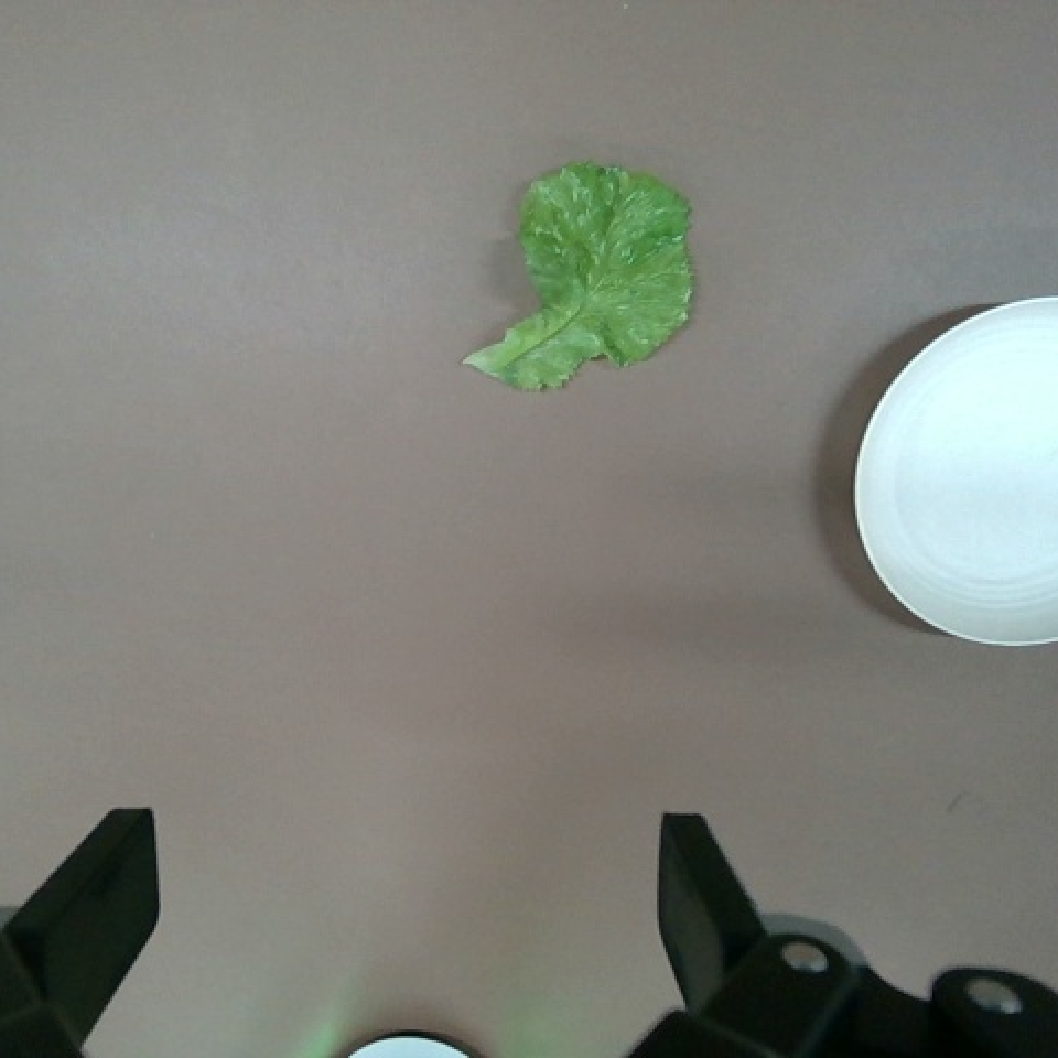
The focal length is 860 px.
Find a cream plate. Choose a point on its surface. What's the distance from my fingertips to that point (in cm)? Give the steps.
Where the fingertips would meet: at (407, 861), depth: about 16.4 cm
Cream plate: at (1010, 450), depth: about 55.8 cm
Forward = object depth - fingertip depth = 55.8 - 16.4 = 39.4 cm
Right of the fingertips: about 37.3 cm
Down from the fingertips: about -12.0 cm
Distance = sqrt(forward^2 + right^2 + down^2) = sqrt(39.4^2 + 37.3^2 + (-12.0)^2) = 55.6 cm
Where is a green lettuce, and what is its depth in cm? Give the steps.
Pixel: (602, 230)
Edges: (560, 384), (636, 174)
Span in the image = sqrt((636 - 560)^2 + (384 - 174)^2) = 223 px
Physical span: about 14.1 cm
Distance = focal length * physical span / span in the image = 860 * 14.1 / 223 = 54.4 cm
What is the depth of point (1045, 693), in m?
0.604
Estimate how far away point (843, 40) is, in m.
0.526
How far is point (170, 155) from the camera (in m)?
0.564
